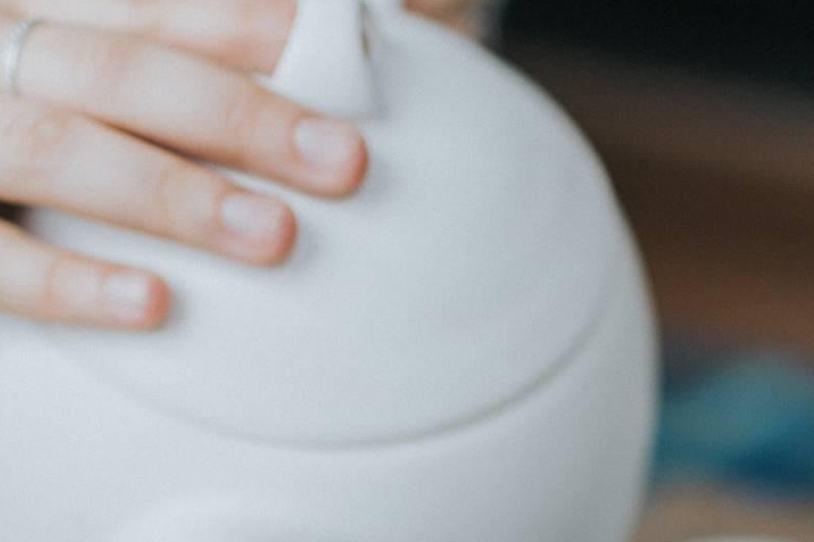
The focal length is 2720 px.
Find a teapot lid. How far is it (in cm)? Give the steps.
Position in the image: (381, 255)
Endpoints: (167, 412), (558, 113)
Span in pixels = sqrt((558 - 167)^2 + (412 - 113)^2) = 492 px
Real span ≈ 9.4 cm
Depth = focal length * real span / span in pixels = 2720 * 9.4 / 492 = 52.0 cm
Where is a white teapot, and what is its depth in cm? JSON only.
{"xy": [323, 401], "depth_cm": 51.0}
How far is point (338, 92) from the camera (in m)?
0.52
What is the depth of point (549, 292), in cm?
53.4
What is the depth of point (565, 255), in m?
0.54
